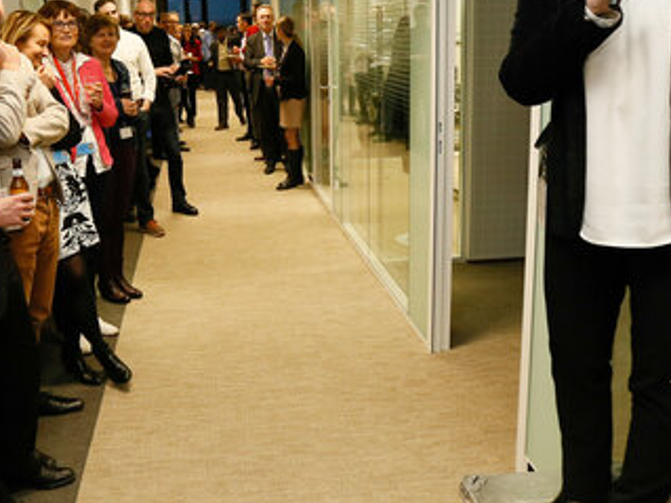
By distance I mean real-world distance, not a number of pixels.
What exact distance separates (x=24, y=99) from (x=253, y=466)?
1723 mm

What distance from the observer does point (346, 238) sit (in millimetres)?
6138

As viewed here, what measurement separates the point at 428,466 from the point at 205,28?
45.2ft

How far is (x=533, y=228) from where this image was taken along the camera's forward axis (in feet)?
8.87

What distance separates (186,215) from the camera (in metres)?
6.72

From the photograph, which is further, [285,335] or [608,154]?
[285,335]

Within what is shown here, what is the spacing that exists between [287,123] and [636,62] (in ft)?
20.5

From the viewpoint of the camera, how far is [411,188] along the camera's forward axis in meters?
4.24

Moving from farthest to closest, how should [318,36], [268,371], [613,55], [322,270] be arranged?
1. [318,36]
2. [322,270]
3. [268,371]
4. [613,55]

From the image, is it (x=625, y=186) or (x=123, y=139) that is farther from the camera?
(x=123, y=139)

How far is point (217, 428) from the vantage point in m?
3.25

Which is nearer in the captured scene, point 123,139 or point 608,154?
point 608,154

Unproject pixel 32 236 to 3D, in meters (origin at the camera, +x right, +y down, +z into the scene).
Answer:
(-1.19, -0.06, 2.64)

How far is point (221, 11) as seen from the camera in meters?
24.8

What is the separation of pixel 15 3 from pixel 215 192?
3.65 metres

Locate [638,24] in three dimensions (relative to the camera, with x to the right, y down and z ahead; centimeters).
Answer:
(58, -45, 140)

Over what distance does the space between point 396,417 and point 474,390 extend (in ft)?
1.56

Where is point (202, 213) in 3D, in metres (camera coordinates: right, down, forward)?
(-1.33, -0.39, 6.79)

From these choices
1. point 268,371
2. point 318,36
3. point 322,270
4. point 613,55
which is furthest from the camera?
point 318,36

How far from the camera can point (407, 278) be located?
177 inches

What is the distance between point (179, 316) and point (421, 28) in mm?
2266

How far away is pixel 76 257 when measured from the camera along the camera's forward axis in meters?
3.13

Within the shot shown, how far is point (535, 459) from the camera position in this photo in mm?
2846
